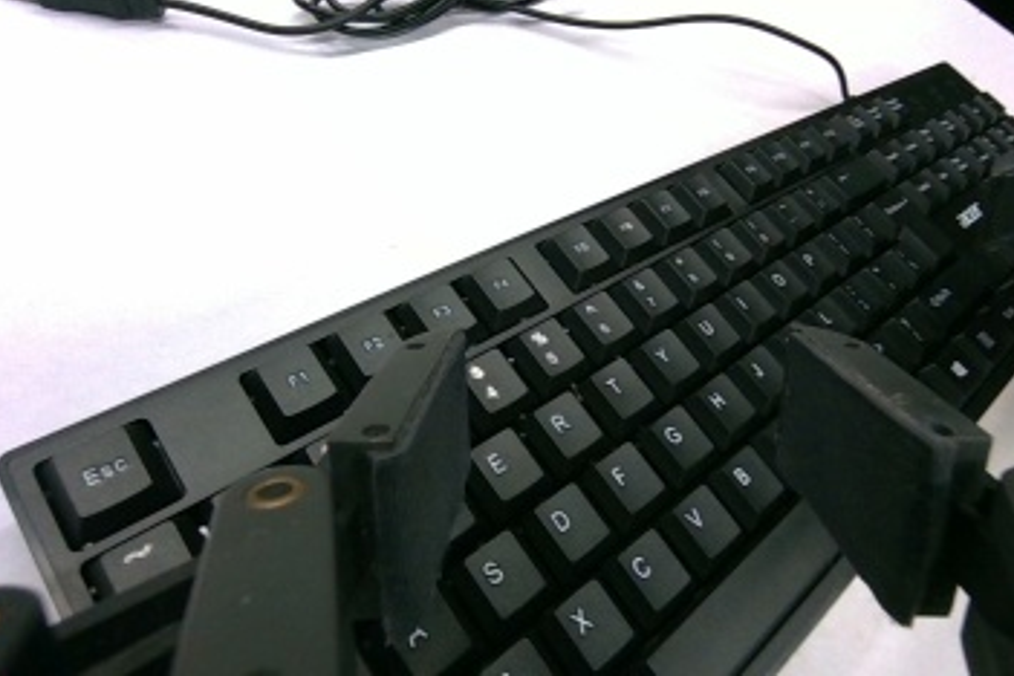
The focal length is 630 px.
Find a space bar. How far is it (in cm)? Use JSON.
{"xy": [712, 645], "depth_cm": 13.7}
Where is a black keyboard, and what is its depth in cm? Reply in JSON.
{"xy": [645, 561], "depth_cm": 14.1}
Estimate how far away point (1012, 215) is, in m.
0.16
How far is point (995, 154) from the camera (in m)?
0.30
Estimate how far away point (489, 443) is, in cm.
14.4
